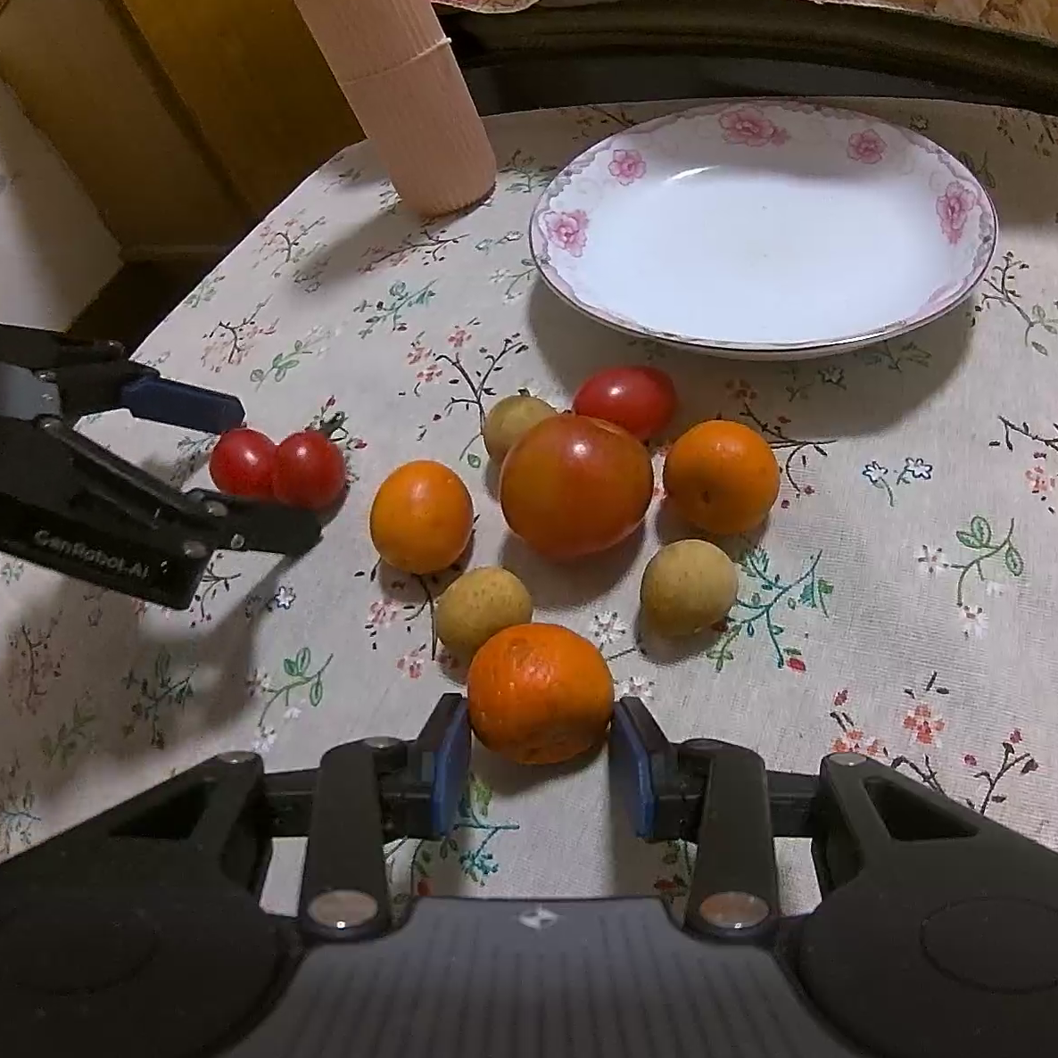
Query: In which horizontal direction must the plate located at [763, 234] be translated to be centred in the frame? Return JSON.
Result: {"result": "left"}
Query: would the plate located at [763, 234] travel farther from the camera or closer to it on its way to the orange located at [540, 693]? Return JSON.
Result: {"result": "closer"}
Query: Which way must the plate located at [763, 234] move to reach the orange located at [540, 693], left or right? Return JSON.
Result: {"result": "left"}
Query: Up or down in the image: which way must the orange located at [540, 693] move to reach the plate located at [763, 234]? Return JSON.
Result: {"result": "up"}
